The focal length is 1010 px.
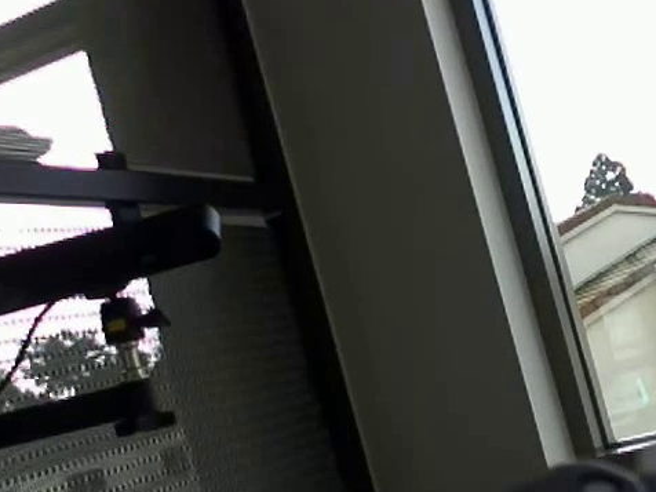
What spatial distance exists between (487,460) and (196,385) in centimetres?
39.8

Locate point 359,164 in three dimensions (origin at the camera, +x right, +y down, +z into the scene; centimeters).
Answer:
(4.6, -11.2, 143.3)

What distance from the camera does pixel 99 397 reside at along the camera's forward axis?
0.77 m

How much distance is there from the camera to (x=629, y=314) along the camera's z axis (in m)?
1.45

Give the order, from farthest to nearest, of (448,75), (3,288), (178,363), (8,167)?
(448,75) → (178,363) → (8,167) → (3,288)

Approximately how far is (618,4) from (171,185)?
69.5cm

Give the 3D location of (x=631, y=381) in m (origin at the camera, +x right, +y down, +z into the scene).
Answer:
(0.446, 0.199, 1.441)

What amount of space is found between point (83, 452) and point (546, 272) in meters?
0.68

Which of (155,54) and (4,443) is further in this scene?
(155,54)

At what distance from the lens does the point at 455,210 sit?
1.37m

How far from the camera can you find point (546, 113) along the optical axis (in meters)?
1.51

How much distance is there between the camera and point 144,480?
111.2 cm

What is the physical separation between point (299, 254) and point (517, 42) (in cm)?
46.0

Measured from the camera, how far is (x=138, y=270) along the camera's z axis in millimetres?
740

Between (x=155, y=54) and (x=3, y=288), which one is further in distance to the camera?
(x=155, y=54)

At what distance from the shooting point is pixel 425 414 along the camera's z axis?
1.39 metres

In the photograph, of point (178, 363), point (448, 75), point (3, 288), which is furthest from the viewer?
point (448, 75)

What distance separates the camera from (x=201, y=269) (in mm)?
1307

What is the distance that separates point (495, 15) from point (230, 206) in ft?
1.67

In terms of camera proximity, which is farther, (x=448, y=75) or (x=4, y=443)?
(x=448, y=75)

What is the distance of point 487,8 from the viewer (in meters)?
1.51

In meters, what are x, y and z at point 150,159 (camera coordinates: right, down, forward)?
(-0.199, -0.100, 1.275)

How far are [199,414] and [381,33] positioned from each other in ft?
1.86
